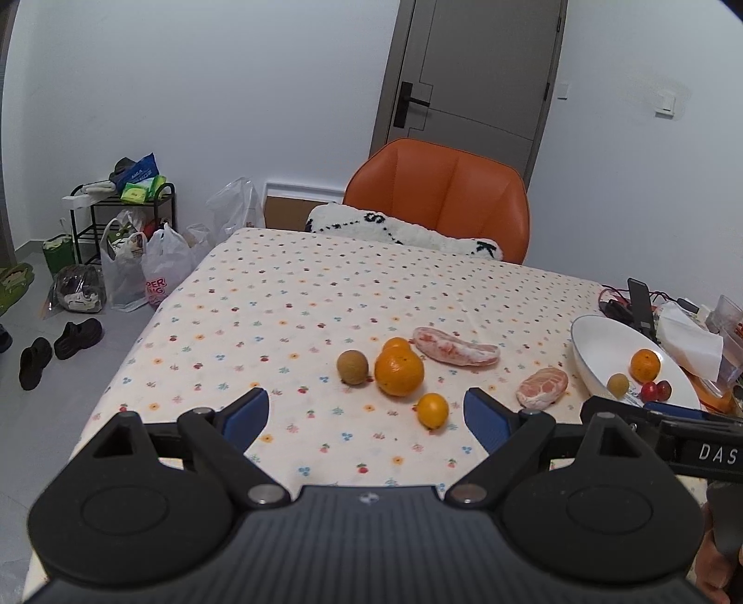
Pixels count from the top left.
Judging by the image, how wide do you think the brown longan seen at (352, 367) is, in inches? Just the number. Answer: 1.0
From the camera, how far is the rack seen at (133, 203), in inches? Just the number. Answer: 53.8
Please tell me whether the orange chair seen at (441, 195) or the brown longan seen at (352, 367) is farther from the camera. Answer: orange chair
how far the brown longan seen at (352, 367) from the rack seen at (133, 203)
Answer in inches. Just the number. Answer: 66.7
